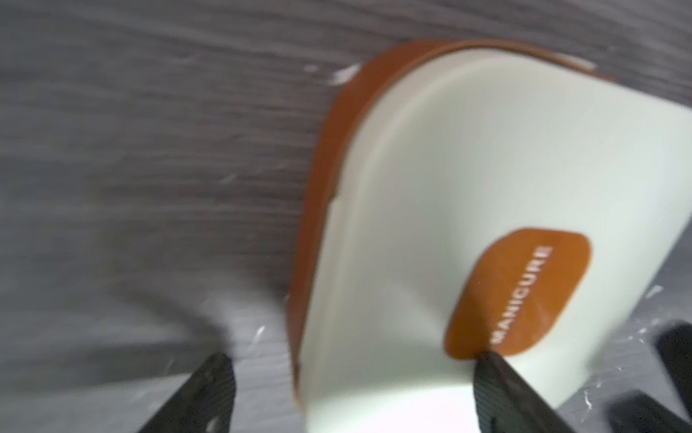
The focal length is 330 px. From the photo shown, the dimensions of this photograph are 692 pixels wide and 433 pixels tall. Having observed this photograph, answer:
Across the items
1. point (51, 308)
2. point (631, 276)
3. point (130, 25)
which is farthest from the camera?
point (631, 276)

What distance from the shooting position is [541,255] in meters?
0.08

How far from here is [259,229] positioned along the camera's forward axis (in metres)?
0.09

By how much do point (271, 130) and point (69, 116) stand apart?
38mm

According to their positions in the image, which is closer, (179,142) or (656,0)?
(179,142)

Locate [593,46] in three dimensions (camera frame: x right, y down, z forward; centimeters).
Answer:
(7.0, -4.5, 9.1)

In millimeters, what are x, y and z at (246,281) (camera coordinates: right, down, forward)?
(-27, 16, 92)

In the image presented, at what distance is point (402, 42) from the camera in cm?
7.4

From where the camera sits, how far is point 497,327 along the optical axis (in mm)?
91

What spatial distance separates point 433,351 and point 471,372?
0.059ft

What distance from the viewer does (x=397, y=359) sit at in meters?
0.08

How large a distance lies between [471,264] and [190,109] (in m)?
0.07

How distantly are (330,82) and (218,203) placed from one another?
0.04m

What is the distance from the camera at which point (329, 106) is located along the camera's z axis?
0.08 meters

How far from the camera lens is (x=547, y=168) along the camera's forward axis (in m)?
0.07

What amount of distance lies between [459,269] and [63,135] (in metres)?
0.09

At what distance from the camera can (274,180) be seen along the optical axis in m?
0.08

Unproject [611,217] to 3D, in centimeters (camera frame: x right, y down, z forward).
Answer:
(6.8, 0.0, 8.5)

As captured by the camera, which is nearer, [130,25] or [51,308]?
[130,25]

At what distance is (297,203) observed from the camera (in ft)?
0.28

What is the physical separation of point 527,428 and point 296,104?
0.264ft

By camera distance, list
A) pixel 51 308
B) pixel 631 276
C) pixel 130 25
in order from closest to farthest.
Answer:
pixel 130 25 → pixel 51 308 → pixel 631 276
